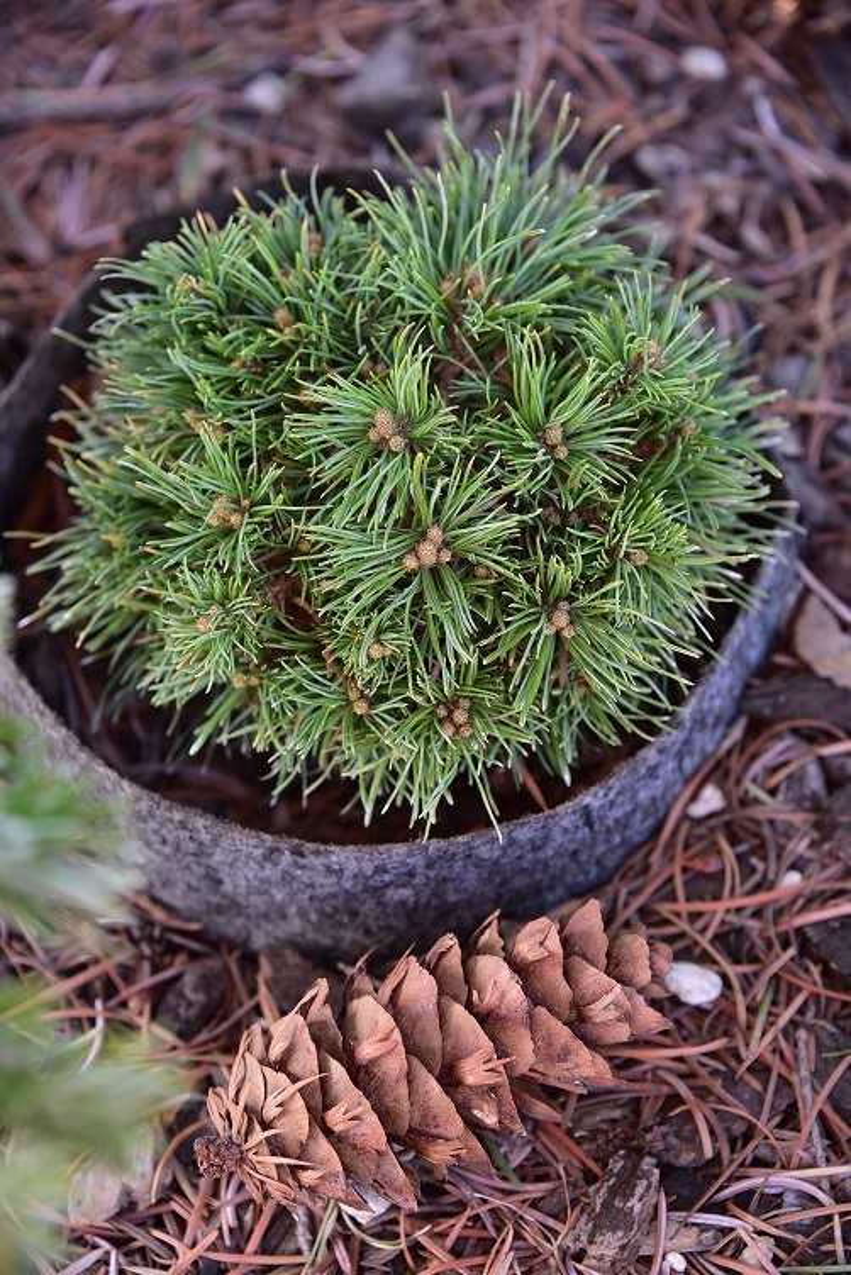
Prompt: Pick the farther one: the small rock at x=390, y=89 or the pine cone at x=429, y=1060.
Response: The small rock.

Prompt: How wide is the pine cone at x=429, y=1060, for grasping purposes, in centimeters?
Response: 3.2 centimeters.

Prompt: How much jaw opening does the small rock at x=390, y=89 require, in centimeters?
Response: 2.3 centimeters.

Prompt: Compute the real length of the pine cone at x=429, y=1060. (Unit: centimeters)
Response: 7.9 centimeters.

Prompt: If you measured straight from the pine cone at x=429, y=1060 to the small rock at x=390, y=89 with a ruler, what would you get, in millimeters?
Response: 218 millimeters.

